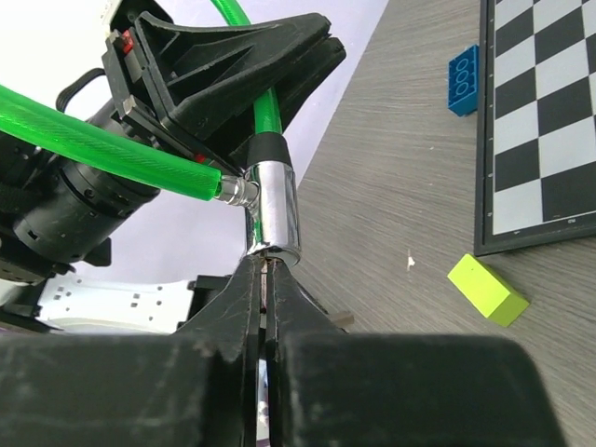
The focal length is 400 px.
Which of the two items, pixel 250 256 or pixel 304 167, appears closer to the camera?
pixel 250 256

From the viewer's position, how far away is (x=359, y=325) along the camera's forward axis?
42.6 cm

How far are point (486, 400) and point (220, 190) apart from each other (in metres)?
0.122

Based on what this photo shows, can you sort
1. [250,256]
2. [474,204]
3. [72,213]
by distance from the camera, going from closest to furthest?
[250,256] < [72,213] < [474,204]

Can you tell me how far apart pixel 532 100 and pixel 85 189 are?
1.089 feet

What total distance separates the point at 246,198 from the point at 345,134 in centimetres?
48.5

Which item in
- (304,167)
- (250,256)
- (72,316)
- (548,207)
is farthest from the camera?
(304,167)

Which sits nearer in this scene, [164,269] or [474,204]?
[474,204]

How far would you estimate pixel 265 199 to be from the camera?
0.153 m

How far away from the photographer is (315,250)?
55.7 cm

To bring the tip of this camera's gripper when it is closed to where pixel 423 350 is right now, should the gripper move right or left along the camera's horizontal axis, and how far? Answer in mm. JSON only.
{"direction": "right", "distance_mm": 23}

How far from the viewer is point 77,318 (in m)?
0.434

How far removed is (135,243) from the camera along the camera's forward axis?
686 millimetres

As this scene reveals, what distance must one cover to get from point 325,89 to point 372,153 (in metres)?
0.261

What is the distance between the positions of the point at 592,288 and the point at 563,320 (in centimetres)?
2.7

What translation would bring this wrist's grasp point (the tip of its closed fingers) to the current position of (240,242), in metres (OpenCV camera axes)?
(-0.098, 0.019, 0.616)

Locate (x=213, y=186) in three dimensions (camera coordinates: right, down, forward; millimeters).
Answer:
(-30, -13, 140)

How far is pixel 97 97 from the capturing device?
60.4cm

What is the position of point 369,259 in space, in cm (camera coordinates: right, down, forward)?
(7.8, 4.0, 45.3)

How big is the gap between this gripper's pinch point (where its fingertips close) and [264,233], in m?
0.014

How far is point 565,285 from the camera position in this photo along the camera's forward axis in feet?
0.900

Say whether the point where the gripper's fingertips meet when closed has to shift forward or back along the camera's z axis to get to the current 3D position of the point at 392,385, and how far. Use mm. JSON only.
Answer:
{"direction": "back", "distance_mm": 117}

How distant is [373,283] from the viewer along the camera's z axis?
1.417 ft

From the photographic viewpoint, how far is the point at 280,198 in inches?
6.08

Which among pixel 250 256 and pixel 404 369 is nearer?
pixel 404 369

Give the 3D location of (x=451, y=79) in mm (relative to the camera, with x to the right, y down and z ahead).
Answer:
(155, -146, 419)

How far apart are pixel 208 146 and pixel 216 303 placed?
4.55 inches
